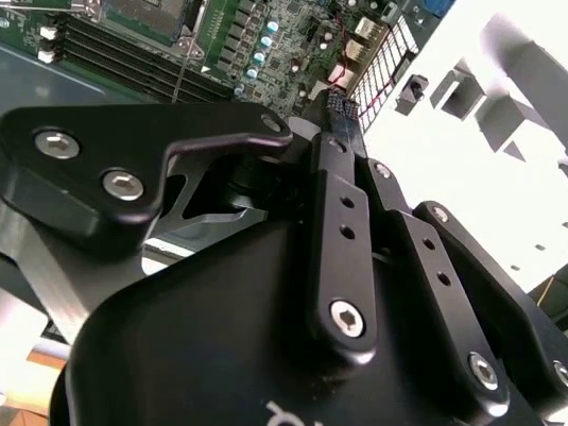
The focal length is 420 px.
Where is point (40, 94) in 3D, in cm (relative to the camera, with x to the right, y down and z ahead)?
(-18.6, -9.1, 32.4)

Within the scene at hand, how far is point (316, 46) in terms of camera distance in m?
0.324

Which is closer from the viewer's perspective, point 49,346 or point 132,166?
point 132,166

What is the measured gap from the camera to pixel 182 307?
6.7cm

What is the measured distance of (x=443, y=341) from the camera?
0.252 ft

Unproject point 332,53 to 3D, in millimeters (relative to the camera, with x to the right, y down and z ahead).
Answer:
(38, -124, 325)

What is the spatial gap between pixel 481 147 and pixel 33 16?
1.306 ft

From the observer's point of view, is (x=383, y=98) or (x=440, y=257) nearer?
(x=440, y=257)

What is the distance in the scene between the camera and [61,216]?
0.239 feet

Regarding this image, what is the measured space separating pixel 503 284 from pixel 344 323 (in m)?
0.061

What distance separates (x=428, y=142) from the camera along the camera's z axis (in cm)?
39.2

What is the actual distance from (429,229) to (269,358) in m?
0.060

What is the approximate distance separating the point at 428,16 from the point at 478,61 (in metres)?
0.163

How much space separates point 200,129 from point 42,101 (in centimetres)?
28.2

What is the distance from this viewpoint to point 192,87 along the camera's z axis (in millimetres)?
354

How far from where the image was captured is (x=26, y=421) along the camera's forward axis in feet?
3.698

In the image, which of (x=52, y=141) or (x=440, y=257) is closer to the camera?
(x=52, y=141)

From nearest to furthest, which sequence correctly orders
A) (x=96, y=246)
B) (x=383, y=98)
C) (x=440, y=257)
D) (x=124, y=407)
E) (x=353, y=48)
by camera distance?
(x=124, y=407)
(x=96, y=246)
(x=440, y=257)
(x=383, y=98)
(x=353, y=48)

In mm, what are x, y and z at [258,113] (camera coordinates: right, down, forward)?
(-7, -28, 117)

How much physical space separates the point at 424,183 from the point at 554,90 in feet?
0.531

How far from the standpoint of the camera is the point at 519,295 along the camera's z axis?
106mm

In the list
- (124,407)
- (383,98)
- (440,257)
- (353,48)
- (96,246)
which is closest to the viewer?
(124,407)

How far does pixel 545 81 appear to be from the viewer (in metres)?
0.290
